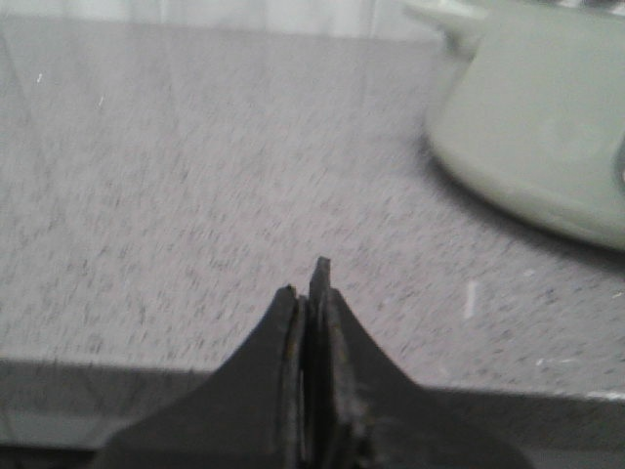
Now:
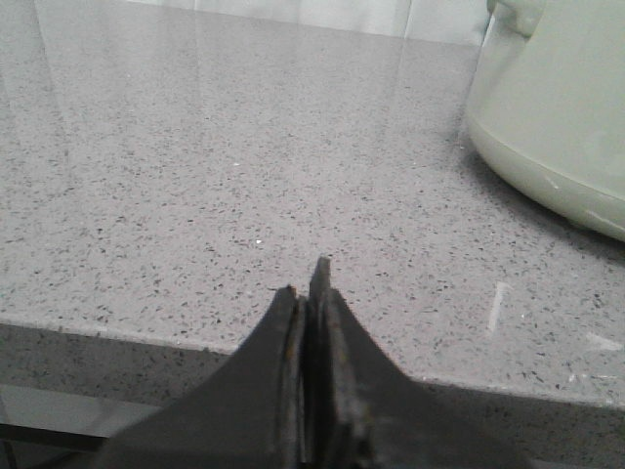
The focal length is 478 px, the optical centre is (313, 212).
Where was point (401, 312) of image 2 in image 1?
[372, 320]
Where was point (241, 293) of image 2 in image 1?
[222, 314]
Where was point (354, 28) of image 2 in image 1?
[322, 33]
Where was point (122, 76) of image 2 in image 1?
[95, 101]
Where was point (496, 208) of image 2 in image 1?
[459, 211]
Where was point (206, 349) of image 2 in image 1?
[191, 371]
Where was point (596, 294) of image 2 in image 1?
[549, 290]
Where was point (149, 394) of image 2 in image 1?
[143, 415]
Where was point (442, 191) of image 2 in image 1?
[409, 198]
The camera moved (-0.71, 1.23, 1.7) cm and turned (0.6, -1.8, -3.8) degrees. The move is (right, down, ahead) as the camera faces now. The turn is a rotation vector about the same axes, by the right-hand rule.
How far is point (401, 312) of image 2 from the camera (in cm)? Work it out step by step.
Match in image 1: (372, 320)
Lens distortion: small
Without the rotation = (372, 320) rotated by (-0.6, 1.8, 3.8) degrees = (380, 330)
Disparity in x = 380 − 401 = -21 px
Pixels from centre = 380 − 313 = 67 px
Depth = (focal length × move right − pixels from centre × move ahead) / disparity = (478 × (-0.71) − 67 × 1.7) / (-21) = (-339.38 − 113.9) / (-21) = -453.28 / (-21) = 21.6 cm
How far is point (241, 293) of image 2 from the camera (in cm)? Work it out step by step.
Match in image 1: (222, 314)
Lens distortion: small
Without the rotation = (222, 314) rotated by (-0.6, 1.8, 3.8) degrees = (231, 313)
Disparity in y = 313 − 293 = 20 px
Pixels from centre = 313 − 212 = 101 px
Depth = (focal length × move down − pixels from centre × move ahead) / disparity = (478 × 1.23 − 101 × 1.7) / 20 = (587.94 − 171.7) / 20 = 416.24 / 20 = 20.8 cm
